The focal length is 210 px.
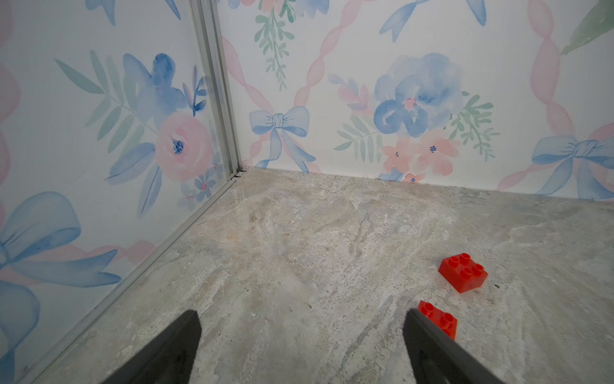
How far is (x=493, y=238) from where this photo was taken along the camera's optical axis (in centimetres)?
30.6

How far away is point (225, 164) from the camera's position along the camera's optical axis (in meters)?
0.534

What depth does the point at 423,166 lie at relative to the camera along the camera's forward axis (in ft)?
1.496

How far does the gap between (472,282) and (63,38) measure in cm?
50.1

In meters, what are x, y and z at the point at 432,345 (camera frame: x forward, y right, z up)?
(0.075, 0.045, -0.049)

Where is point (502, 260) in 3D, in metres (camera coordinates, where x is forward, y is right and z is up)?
(0.275, 0.257, -0.077)

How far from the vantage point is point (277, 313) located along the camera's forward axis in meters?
0.226

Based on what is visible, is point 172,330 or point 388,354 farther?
point 388,354

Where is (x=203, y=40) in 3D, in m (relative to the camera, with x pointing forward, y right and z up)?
(0.402, -0.186, 0.271)

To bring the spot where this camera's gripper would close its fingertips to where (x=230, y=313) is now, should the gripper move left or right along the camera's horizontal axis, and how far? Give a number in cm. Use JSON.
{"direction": "left", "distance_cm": 7.6}

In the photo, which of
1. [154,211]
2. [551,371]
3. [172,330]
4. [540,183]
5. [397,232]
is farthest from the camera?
[540,183]

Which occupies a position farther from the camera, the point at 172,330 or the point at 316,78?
the point at 316,78

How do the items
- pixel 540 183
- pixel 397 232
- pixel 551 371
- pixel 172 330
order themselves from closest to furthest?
pixel 172 330 < pixel 551 371 < pixel 397 232 < pixel 540 183

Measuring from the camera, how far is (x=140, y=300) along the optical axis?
9.57 inches

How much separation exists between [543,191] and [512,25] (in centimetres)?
29.5

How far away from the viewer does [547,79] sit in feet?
1.144

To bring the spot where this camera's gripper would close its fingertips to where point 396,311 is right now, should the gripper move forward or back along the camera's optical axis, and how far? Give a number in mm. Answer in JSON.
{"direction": "forward", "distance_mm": 127}

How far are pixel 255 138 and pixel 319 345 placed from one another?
434mm

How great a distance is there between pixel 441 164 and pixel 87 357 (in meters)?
0.582

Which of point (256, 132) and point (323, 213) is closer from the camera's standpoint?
point (323, 213)

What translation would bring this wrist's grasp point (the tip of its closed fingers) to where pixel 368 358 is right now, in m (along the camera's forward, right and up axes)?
(0.094, 0.058, -0.084)

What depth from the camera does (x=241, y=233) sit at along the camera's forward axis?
0.330 m

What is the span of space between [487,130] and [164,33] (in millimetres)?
581

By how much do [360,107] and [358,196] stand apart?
0.567 ft

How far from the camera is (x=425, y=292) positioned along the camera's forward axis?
24.0cm

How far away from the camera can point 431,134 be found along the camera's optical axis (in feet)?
1.396

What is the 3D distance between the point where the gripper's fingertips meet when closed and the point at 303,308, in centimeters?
14.8
